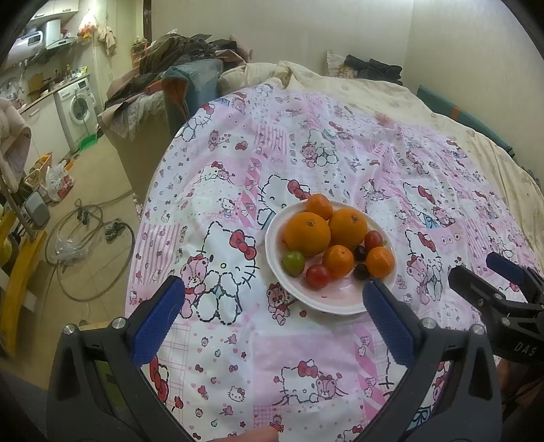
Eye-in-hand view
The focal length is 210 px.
- the pink Hello Kitty cloth vs the green tomato nearer: pink Hello Kitty cloth
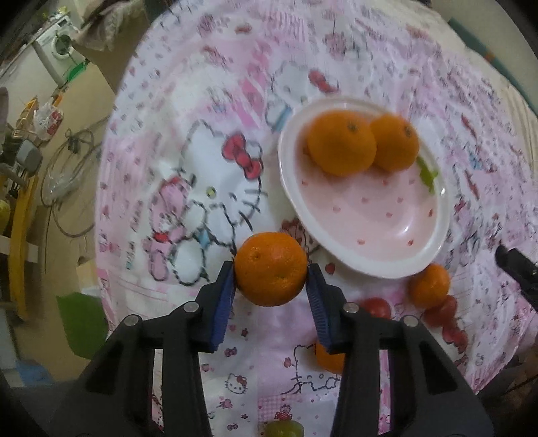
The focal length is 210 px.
- the orange near x=269, y=264 vs the pink-and-white plate nearer: orange
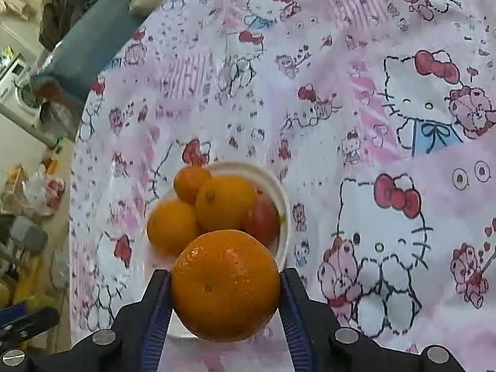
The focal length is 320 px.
- the heaped white plate vs the orange near x=225, y=282 nearer: orange
